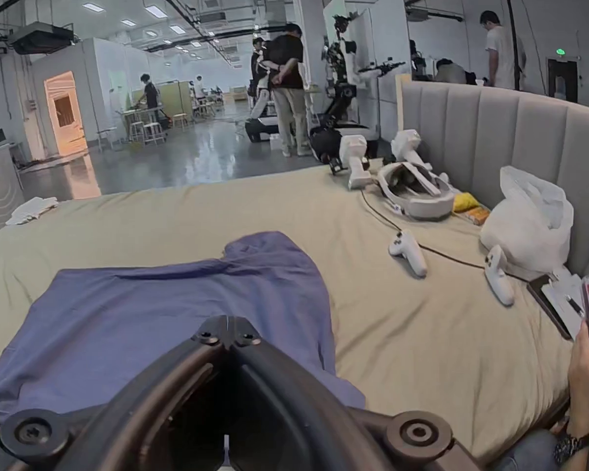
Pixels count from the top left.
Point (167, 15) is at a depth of 5.25 meters.
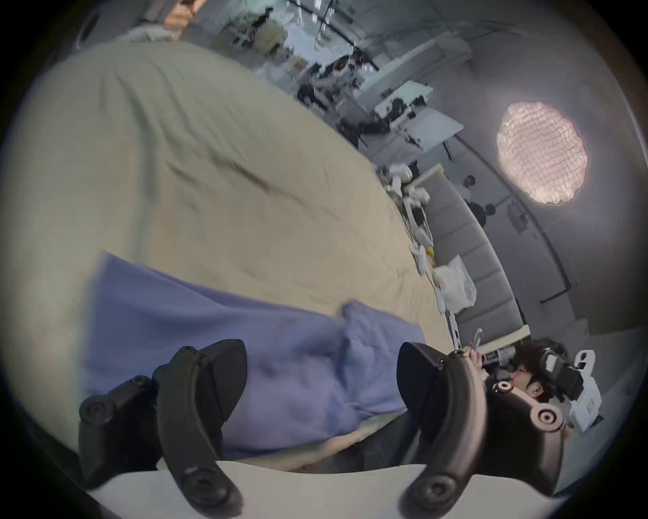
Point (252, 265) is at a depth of 0.20 meters.
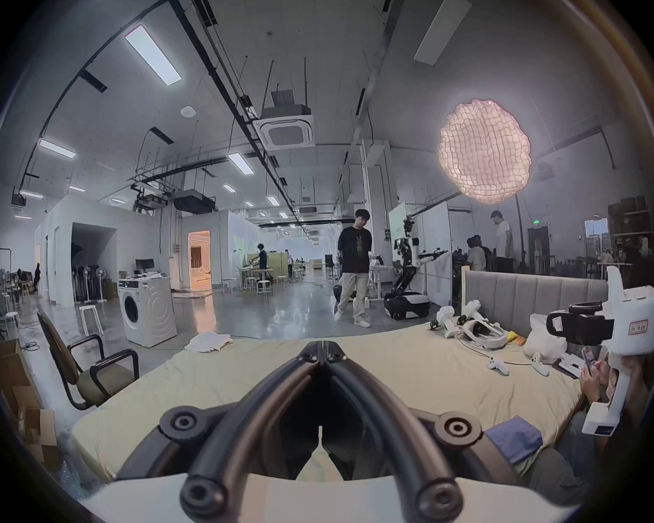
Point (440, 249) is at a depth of 2.86 meters.
